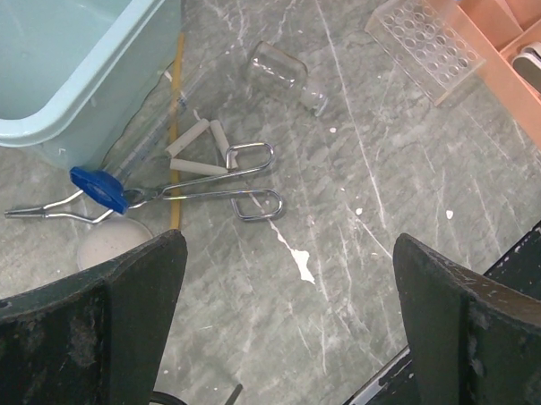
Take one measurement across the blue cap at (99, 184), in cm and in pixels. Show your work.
Physical span ≈ 5.1 cm
Edges: (75, 167), (128, 206)
Span in pixels = sqrt((128 - 75)^2 + (206 - 167)^2) = 66 px
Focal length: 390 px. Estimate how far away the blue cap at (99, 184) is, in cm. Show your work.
Depth = focal length * physical span / span in pixels = 390 * 5.1 / 66 = 30.1 cm
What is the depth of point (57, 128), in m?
0.227
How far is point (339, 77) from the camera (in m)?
0.451
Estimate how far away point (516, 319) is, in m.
0.068
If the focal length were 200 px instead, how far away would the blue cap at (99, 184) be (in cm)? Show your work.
Depth = focal length * physical span / span in pixels = 200 * 5.1 / 66 = 15.5 cm
